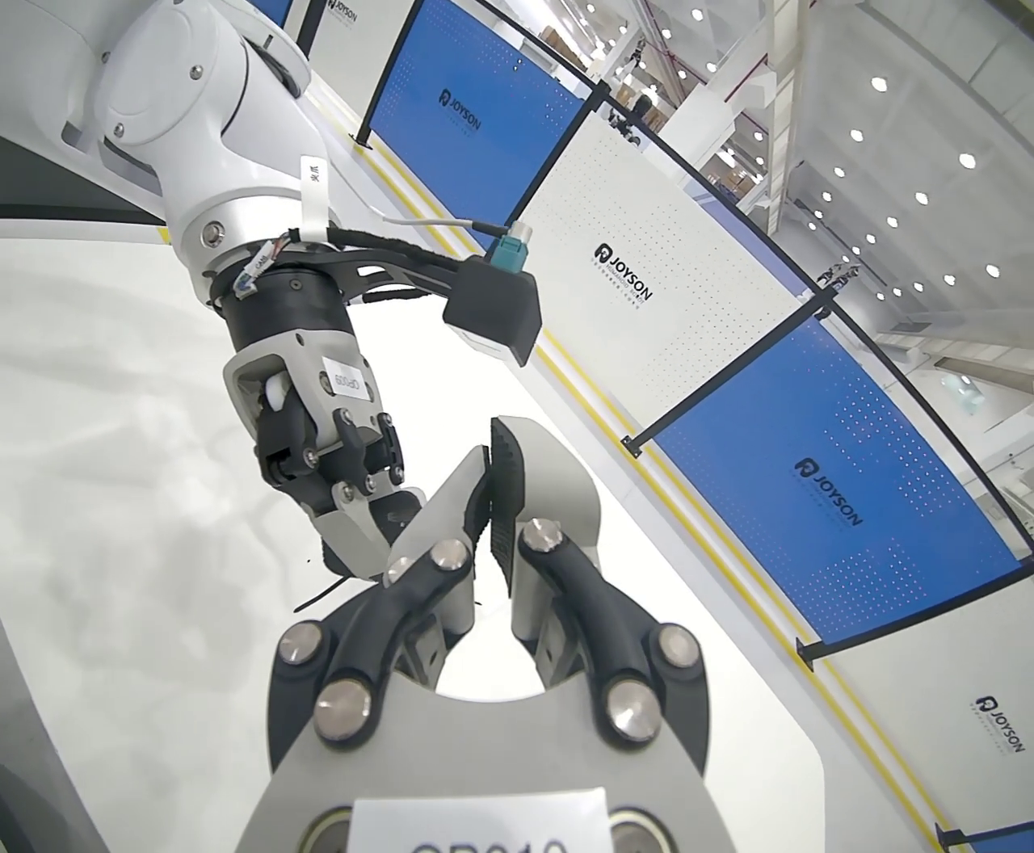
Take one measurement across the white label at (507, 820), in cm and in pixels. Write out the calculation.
Real size ≈ 3.3 cm
Endpoints: (351, 820), (608, 820)
Size in pixels = 608 - 351 = 257 px
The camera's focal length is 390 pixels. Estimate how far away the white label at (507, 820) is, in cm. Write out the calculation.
Depth = focal length · real size / size in pixels = 390 · 3.3 / 257 = 5.0 cm
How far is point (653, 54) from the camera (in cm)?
438.0
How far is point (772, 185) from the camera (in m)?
4.868
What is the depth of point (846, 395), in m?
1.621
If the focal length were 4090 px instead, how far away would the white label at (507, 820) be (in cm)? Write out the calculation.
Depth = focal length · real size / size in pixels = 4090 · 3.3 / 257 = 52.5 cm
